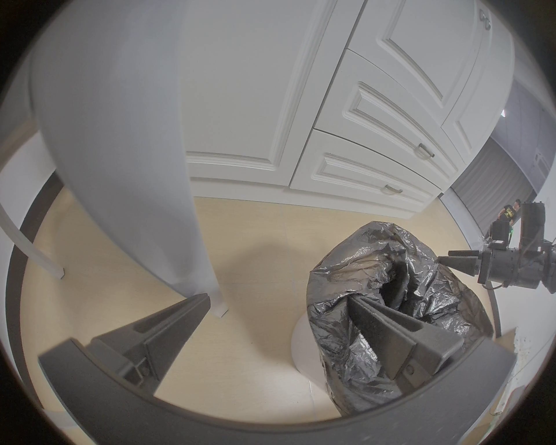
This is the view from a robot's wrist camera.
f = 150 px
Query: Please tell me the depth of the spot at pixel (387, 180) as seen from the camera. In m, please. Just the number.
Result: 0.444
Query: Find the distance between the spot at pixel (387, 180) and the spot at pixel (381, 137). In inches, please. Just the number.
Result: 7.4
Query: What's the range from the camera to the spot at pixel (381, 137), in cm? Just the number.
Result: 31.1
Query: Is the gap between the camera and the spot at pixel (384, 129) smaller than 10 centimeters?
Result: No
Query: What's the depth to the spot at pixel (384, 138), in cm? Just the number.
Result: 31.4
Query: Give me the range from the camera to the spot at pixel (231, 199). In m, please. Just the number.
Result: 0.461
